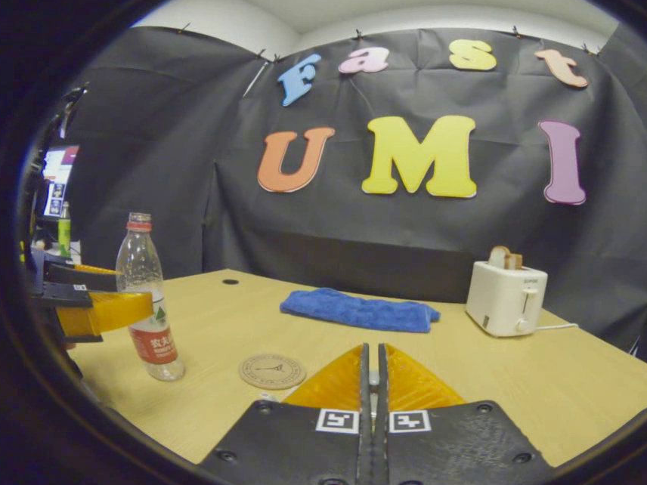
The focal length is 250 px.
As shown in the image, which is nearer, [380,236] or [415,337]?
[415,337]

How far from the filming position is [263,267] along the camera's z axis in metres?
0.916

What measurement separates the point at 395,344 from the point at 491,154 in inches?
25.33

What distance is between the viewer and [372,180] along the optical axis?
0.745 m

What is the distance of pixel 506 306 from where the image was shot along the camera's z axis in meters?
0.370

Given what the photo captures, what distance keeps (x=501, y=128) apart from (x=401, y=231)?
1.662 ft

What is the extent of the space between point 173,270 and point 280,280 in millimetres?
454

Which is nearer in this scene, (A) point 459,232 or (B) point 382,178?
(A) point 459,232

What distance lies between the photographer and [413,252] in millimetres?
669

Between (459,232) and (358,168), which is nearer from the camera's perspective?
(459,232)

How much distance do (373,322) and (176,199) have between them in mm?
883

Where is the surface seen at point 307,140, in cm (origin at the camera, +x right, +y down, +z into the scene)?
(-8.2, -45.0, 87.9)

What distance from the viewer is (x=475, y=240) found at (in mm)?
582

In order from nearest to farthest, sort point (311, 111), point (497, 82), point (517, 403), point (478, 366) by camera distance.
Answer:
point (517, 403) < point (478, 366) < point (497, 82) < point (311, 111)

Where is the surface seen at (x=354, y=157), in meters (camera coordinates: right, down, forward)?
(0.097, -0.331, 0.783)

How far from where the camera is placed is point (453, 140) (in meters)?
0.605

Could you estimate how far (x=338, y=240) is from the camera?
2.537 ft

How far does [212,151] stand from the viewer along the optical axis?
3.212ft

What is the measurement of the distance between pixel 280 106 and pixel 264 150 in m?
0.288

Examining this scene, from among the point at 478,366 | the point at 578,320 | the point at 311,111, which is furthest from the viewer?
the point at 311,111

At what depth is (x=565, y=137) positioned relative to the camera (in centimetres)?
38.1

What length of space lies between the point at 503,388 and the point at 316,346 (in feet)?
1.048

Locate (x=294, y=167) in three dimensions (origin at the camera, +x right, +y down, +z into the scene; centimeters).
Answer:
(-12.1, -31.9, 88.1)
